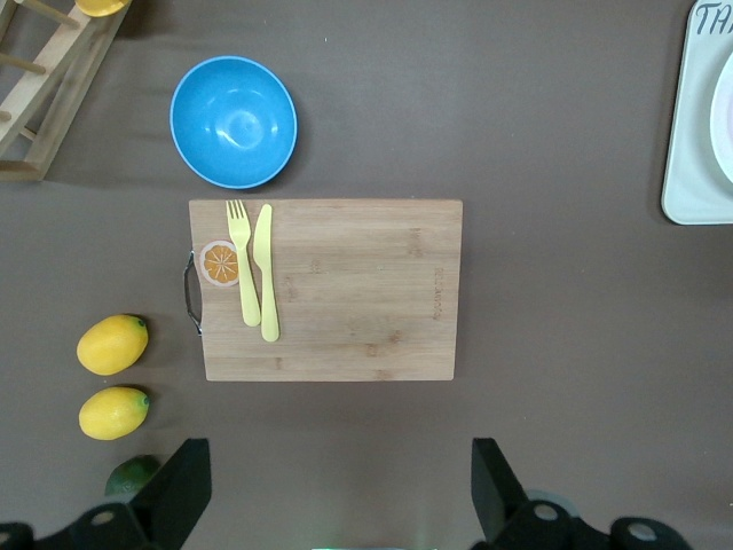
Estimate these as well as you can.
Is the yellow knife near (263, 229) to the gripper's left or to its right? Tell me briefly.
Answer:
Going by the photo, left.
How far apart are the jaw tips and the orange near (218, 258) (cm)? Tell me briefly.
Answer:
About 43.2 centimetres from the orange near (218, 258).
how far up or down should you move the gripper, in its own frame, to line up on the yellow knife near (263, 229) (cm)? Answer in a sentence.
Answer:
The gripper's vertical error to the yellow knife near (263, 229), expressed in its own frame, is 9.0 centimetres up.
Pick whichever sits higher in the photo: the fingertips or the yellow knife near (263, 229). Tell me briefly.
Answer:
In the photo, the yellow knife near (263, 229) appears higher than the fingertips.
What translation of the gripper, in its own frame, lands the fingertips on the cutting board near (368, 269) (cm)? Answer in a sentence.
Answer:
The gripper should go 0.7 centimetres to the right, 4.0 centimetres up and 39.6 centimetres forward.
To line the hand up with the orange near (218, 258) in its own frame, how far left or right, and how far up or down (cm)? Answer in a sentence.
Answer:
To line the gripper up with the orange near (218, 258) in its own frame, it should move 17.8 centimetres to the left and 5.5 centimetres up.
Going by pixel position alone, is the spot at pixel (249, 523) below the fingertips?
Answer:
Yes.
